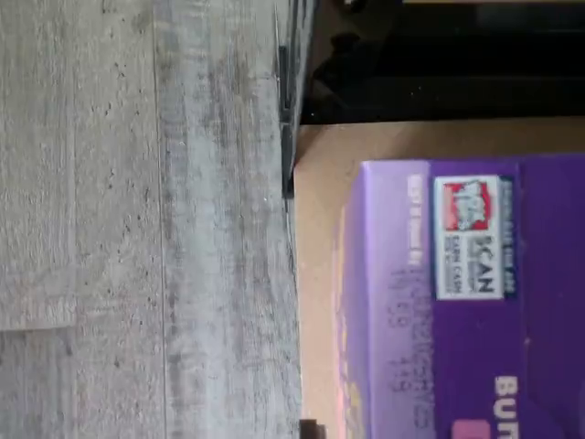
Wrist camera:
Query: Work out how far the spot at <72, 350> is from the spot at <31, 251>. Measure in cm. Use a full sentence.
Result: Taking depth into account, the spot at <72, 350> and the spot at <31, 251> are 7.2 centimeters apart.
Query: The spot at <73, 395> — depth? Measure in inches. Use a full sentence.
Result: The spot at <73, 395> appears at a camera distance of 14.4 inches.
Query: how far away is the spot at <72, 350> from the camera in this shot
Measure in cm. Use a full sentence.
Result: The distance between the lens and the spot at <72, 350> is 36.9 centimeters.
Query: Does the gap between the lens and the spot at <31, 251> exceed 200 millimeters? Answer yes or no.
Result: yes
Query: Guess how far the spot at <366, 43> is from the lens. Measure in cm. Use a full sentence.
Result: The range from the camera to the spot at <366, 43> is 22.7 centimeters.
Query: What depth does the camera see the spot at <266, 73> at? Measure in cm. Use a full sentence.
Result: In camera coordinates, the spot at <266, 73> has a depth of 39.6 centimeters.
